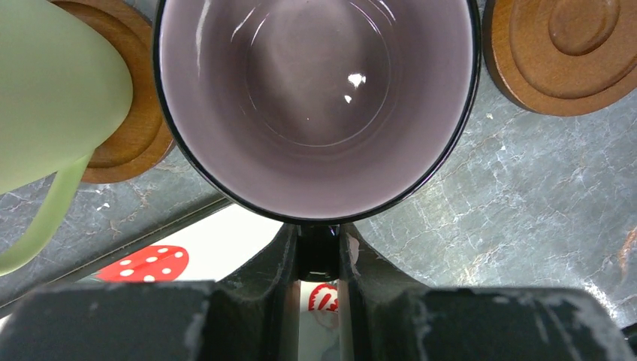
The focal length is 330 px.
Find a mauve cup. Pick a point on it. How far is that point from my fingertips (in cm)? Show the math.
Where the fingertips would meet: pixel (319, 222), depth ~ 14.9 cm
Mauve cup: pixel (317, 89), depth ~ 14.0 cm
Ahead = object depth - fingertip depth = 14.0 - 14.9 = -0.9 cm
Right of the fingertips ~ -0.1 cm
Down from the fingertips ~ -5.8 cm
Distance = sqrt(ahead**2 + right**2 + down**2) = sqrt((-0.9)**2 + (-0.1)**2 + (-5.8)**2) = 5.9 cm
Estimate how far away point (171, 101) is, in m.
0.091
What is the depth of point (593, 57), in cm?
19.0
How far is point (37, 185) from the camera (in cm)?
20.9
